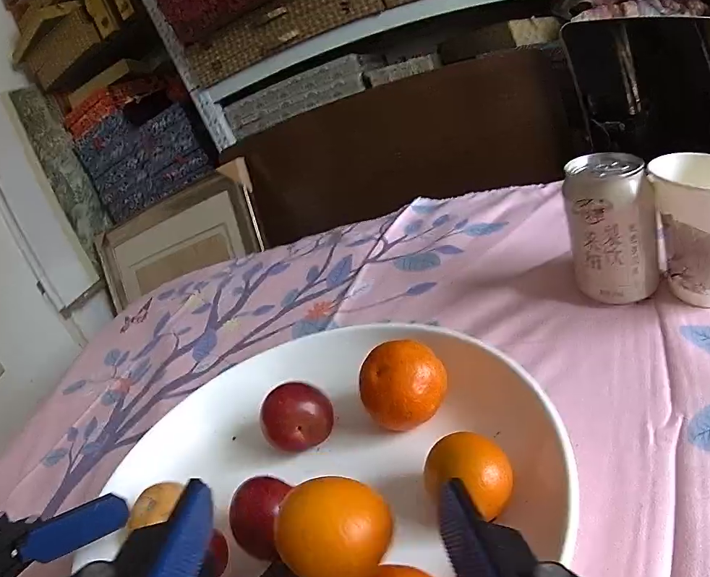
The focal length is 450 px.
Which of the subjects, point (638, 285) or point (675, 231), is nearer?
point (675, 231)

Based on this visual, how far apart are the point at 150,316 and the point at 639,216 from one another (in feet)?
1.901

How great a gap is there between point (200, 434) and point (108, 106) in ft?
4.766

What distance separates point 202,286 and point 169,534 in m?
0.508

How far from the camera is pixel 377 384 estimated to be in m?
0.217

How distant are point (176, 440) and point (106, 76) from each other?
151.7 cm

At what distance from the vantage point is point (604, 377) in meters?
0.214

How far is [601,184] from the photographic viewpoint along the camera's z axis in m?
0.233

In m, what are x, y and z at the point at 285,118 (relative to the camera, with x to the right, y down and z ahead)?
(-0.179, -0.465, 1.139)

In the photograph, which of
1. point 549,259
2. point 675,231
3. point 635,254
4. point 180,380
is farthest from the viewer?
point 180,380

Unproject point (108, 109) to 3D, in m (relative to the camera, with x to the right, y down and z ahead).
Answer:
(-0.814, -0.657, 1.280)

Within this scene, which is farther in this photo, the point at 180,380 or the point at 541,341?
the point at 180,380

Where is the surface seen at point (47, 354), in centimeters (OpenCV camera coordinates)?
(-99.5, 17.1, 118.8)

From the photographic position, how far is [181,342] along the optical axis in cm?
45.2

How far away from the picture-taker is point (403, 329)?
26.4 centimetres

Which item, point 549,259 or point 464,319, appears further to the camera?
point 549,259

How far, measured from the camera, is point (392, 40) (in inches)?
42.09

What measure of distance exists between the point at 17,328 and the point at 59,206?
454 millimetres

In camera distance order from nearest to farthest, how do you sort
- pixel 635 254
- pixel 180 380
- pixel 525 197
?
pixel 635 254 → pixel 180 380 → pixel 525 197

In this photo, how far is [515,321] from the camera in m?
0.286

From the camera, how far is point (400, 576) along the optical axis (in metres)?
0.119

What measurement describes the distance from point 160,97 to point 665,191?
161.1cm

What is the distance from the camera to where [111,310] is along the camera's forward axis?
1456 millimetres
